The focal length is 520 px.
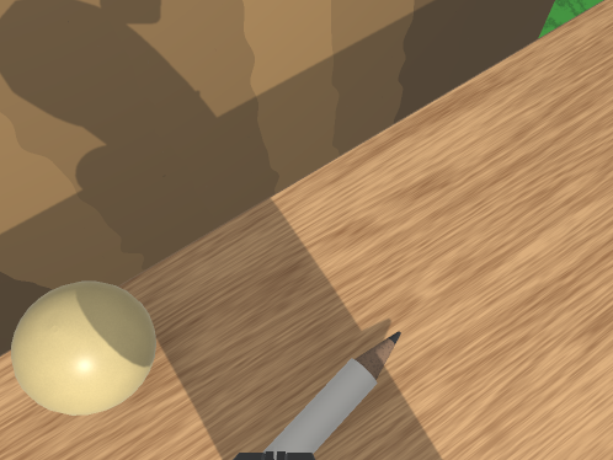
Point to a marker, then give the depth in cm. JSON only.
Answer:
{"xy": [334, 401], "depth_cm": 26.1}

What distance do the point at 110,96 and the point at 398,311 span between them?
15.48 inches

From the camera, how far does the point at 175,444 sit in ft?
0.900

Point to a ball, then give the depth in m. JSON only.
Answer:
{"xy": [83, 348], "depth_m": 0.236}

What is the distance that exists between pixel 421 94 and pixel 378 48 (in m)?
0.196

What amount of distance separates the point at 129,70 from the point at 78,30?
0.224 feet

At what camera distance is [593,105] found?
0.354 metres

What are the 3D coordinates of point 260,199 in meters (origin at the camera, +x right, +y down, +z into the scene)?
(-0.075, -0.049, 0.865)

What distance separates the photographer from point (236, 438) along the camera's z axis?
0.274 metres

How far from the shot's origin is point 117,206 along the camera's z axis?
67.4cm

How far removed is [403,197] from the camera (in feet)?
1.087

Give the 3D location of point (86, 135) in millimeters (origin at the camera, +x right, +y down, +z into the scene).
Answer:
(-231, -99, 560)

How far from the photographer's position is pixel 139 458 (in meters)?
0.273

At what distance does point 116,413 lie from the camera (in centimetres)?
28.3

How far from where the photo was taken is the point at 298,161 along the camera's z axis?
0.841 metres
